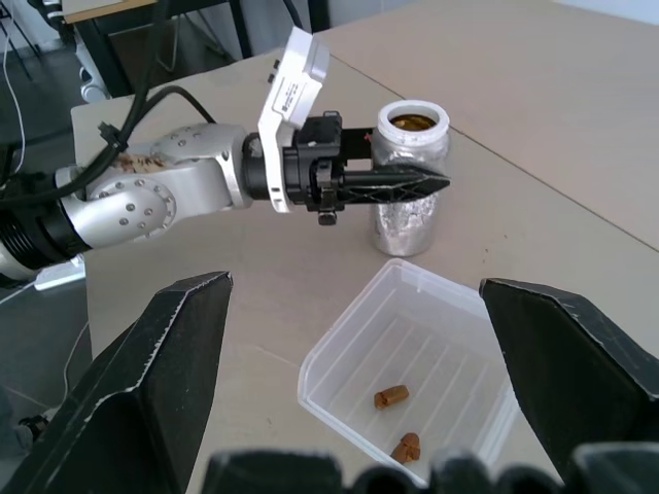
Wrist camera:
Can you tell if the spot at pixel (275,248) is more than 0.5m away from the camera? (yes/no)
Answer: no
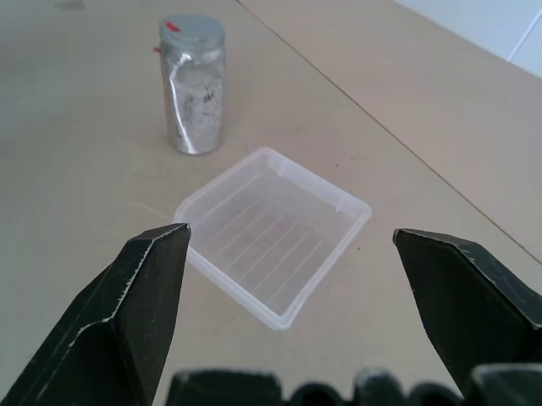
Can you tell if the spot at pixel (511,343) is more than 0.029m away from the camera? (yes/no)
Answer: yes
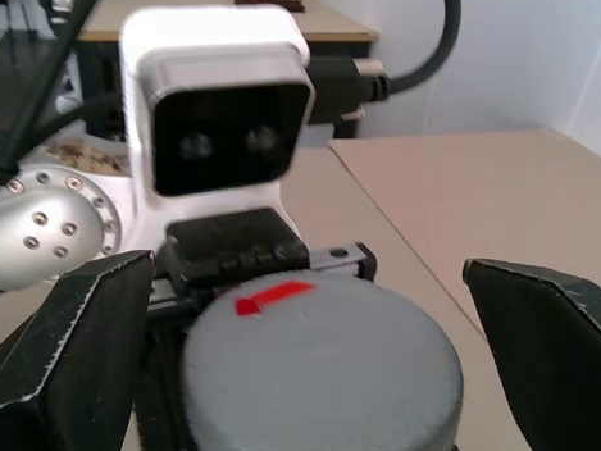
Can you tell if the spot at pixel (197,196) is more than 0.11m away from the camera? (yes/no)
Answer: yes
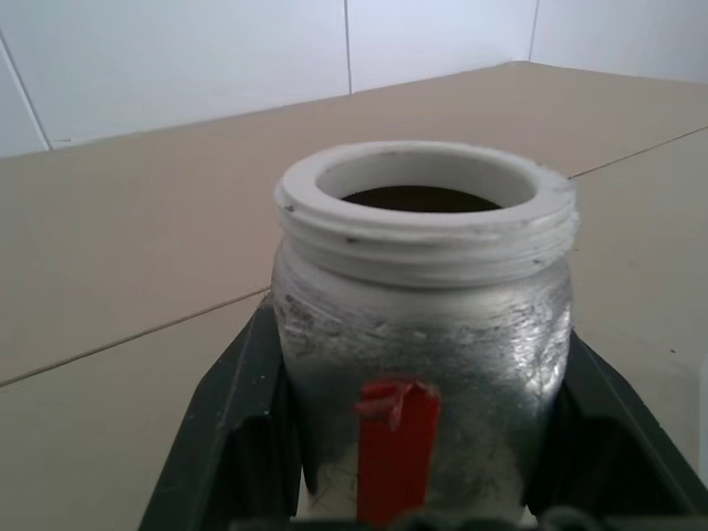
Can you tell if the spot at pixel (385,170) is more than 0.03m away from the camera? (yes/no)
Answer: yes
